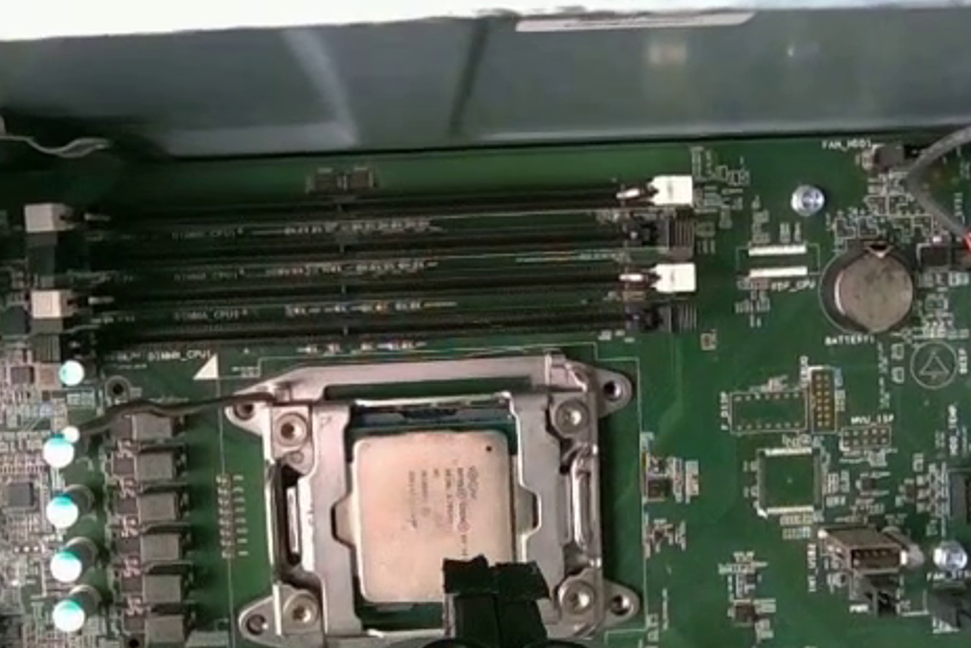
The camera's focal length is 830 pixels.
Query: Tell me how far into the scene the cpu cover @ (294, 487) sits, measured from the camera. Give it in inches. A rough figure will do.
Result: Around 8 inches.
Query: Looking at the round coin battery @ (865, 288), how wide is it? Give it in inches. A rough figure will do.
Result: roughly 1 inch
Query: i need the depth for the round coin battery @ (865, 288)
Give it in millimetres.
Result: Around 207 millimetres.
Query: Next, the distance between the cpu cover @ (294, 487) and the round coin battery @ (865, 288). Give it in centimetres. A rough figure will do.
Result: Somewhere around 15 centimetres.
